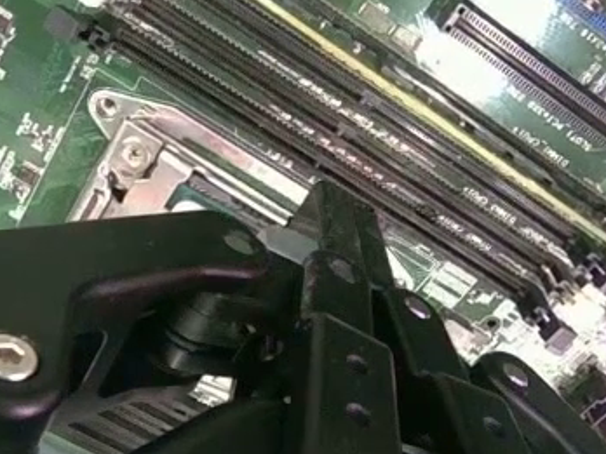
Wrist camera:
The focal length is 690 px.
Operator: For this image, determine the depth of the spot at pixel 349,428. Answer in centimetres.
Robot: 7.8 centimetres
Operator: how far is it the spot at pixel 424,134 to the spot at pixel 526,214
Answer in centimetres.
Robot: 3.7 centimetres
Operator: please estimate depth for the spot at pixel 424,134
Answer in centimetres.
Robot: 18.2 centimetres
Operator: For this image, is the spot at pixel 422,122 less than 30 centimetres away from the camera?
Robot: yes
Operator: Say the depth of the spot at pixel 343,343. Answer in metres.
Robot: 0.094 metres
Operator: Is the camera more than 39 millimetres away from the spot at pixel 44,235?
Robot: yes
